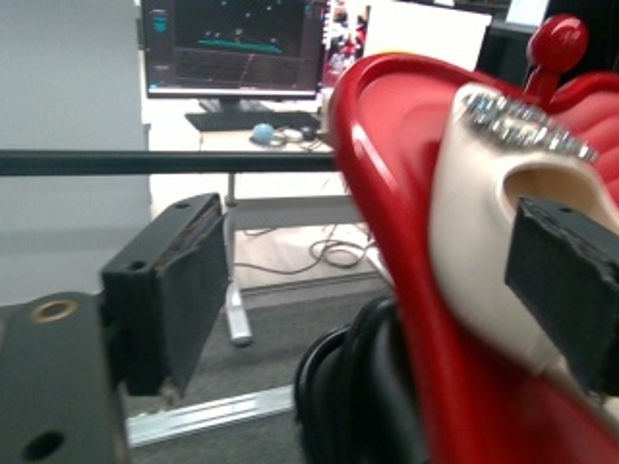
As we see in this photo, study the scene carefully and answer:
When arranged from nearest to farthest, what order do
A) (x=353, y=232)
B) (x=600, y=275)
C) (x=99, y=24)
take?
(x=600, y=275)
(x=99, y=24)
(x=353, y=232)

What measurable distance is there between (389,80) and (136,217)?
139.4 centimetres

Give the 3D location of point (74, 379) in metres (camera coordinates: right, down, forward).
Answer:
(-0.032, 0.020, 0.060)

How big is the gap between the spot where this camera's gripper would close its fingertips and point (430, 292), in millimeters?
46

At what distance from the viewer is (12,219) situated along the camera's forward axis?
1346 millimetres

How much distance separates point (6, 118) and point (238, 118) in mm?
628

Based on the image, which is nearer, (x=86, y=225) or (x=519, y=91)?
(x=519, y=91)

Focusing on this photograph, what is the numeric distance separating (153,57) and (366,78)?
1.224 meters

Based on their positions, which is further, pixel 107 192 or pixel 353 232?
pixel 353 232

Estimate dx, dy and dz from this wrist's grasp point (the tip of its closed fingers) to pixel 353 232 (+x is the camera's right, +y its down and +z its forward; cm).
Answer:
(23.1, 0.3, 225.0)

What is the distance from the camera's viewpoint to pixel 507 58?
1.598 meters

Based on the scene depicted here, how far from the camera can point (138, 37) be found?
122.6 cm

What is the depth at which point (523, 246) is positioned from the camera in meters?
0.095

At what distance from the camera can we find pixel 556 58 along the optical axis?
0.239m

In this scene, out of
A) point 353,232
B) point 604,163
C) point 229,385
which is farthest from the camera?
point 353,232

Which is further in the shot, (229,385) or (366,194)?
(229,385)

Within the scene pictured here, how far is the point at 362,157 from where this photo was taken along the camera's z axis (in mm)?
182

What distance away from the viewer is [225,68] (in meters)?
1.383

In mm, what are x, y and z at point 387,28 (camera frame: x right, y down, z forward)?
(292, -758, 1535)

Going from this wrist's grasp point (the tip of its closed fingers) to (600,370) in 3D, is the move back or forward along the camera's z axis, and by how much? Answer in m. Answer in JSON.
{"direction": "back", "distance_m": 0.039}

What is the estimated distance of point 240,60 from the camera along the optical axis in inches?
54.99

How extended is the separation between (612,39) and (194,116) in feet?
4.192

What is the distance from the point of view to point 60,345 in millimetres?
66

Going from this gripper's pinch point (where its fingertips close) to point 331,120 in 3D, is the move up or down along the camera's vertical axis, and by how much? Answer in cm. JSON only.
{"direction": "up", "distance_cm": 5.7}

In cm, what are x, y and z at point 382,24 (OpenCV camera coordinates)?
(26.8, -76.4, 152.0)

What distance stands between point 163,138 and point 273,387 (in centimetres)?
87.5

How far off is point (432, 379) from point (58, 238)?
1551 mm
